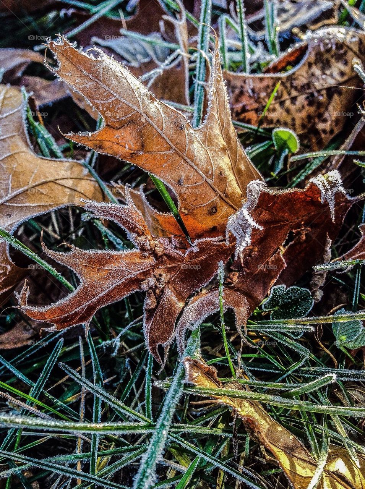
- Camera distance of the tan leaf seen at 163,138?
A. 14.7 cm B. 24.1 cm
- A
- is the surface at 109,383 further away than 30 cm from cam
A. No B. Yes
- A
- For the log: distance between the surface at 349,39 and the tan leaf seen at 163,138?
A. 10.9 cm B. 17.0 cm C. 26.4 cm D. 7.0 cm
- A
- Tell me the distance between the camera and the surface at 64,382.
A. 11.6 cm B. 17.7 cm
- B
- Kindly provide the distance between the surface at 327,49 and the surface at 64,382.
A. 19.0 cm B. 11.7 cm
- A
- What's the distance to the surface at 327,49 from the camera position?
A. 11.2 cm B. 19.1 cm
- B
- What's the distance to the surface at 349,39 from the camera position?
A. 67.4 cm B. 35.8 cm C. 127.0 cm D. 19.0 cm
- D
